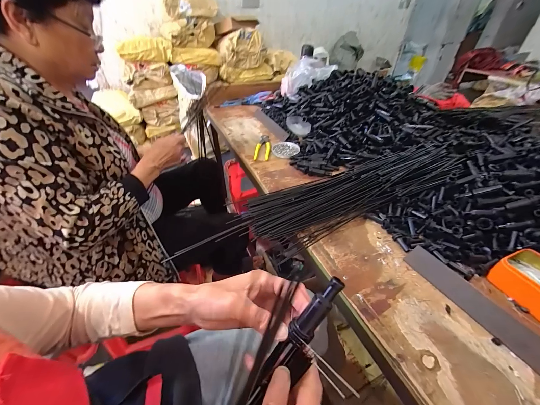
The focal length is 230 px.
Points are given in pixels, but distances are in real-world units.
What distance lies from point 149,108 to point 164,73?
0.335m

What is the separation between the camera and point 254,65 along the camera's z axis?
1993 millimetres

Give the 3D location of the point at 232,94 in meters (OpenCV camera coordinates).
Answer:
(-0.196, -0.573, 1.201)

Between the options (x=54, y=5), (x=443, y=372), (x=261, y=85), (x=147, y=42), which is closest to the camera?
(x=443, y=372)

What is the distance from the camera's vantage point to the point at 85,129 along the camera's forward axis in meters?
0.510

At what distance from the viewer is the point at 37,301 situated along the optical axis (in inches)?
11.05

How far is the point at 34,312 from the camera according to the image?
10.69 inches

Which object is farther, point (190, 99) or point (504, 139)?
point (190, 99)

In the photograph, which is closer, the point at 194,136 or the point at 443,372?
the point at 443,372

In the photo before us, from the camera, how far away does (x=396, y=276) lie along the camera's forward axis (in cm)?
39.9

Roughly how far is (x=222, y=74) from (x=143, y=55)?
619 millimetres

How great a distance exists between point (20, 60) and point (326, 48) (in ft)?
8.218

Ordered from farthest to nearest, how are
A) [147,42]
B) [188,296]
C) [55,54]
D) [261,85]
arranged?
[147,42]
[261,85]
[55,54]
[188,296]

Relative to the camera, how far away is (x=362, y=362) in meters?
0.894

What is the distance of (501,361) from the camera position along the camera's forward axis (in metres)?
0.300

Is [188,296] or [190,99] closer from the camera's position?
[188,296]

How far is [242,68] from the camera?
1923mm

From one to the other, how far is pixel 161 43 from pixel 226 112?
1358 mm

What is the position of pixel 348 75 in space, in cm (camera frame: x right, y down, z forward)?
(30.9, -50.2, 89.0)

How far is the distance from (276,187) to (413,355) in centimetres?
41.9

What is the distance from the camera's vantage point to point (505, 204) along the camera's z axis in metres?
0.451

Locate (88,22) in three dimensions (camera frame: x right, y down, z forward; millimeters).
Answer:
(-373, -369, 465)

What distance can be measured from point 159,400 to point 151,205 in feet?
1.640
